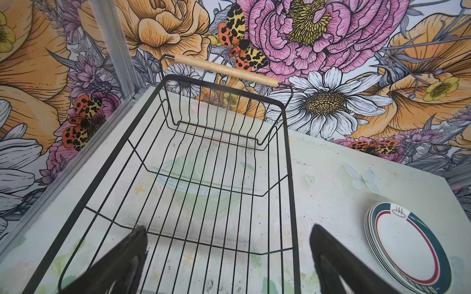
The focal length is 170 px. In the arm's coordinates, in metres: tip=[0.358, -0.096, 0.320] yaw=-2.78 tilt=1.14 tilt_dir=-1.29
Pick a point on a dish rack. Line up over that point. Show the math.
Dish rack: at (193, 178)
Going straight down, the gripper lands at: (201, 269)
Error right in the picture ~ -0.036 m
Error up in the picture ~ 0.181 m
Picture right, in the arm's axes = (cos(yaw), sin(yaw)) = (cos(-2.78), sin(-2.78)) = (-0.935, -0.354)
Picture up, in the arm's axes = (-sin(yaw), cos(yaw)) = (0.354, -0.935)
Move = error right * picture right + error up * picture up = -0.036 * (-0.935, -0.354) + 0.181 * (0.354, -0.935) = (0.098, -0.156) m
Target = tip + move = (0.358, -0.096) + (0.098, -0.156) = (0.456, -0.252) m
Distance to move = sqrt(0.098**2 + (-0.156)**2) = 0.184 m
Lined up before moving (within 0.02 m)? 0.184 >= 0.02, so no
